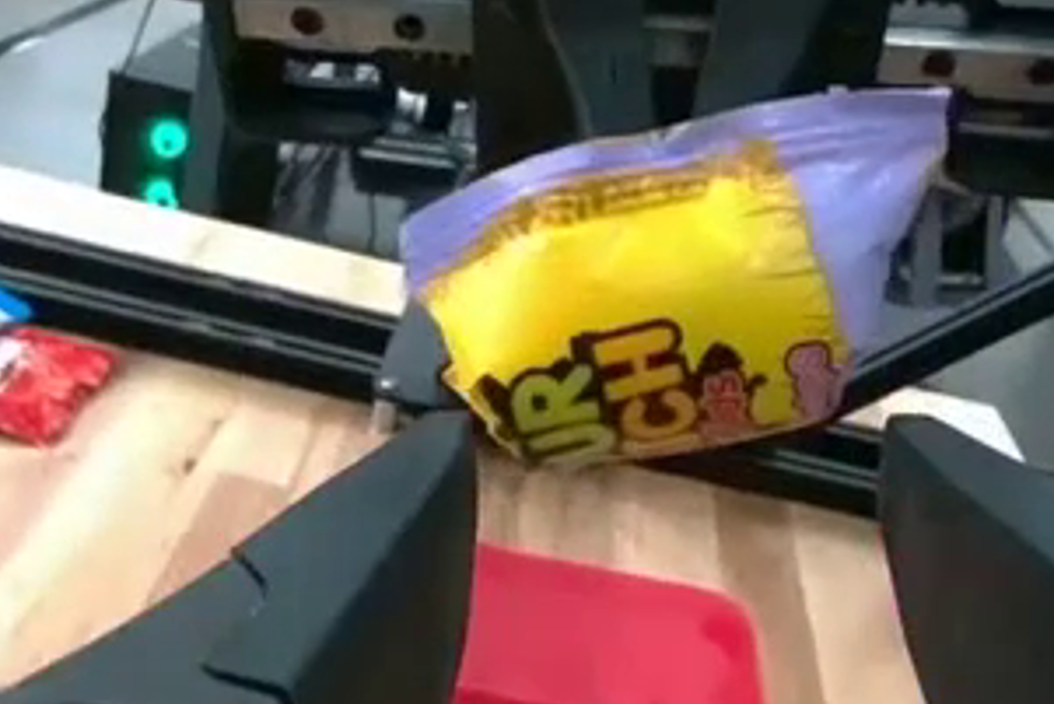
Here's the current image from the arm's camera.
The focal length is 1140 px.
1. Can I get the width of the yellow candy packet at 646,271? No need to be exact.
39 mm, roughly.
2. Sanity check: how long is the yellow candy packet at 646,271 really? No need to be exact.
Looks like 56 mm.
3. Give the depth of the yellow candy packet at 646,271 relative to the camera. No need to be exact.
131 mm from the camera.
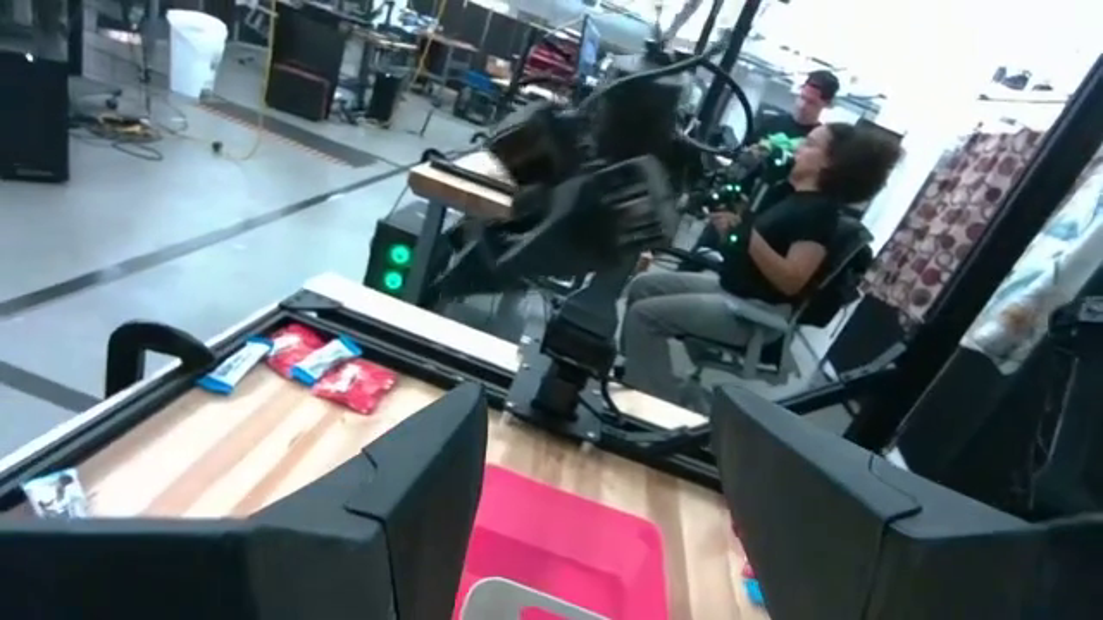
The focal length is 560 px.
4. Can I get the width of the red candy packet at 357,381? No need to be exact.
73 mm, roughly.
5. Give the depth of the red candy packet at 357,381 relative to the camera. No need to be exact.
658 mm from the camera.
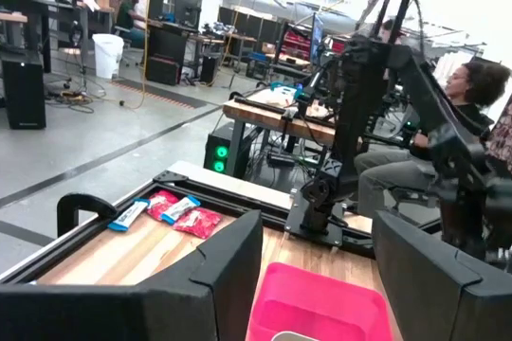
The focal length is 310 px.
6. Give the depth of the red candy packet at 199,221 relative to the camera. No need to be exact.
625 mm from the camera.
